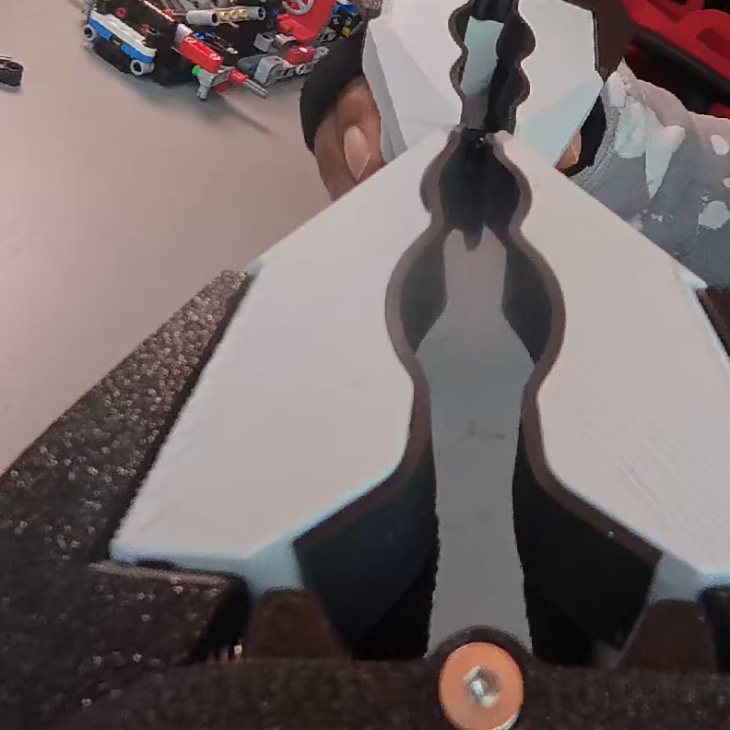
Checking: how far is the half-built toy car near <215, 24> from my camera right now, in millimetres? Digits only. 382
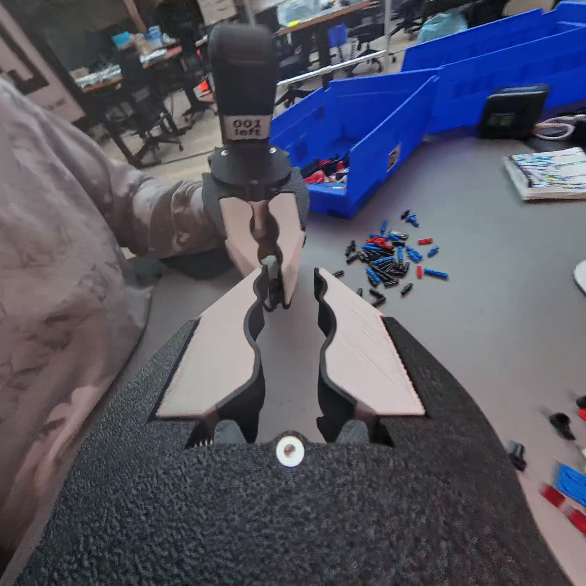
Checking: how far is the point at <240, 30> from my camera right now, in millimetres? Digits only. 149
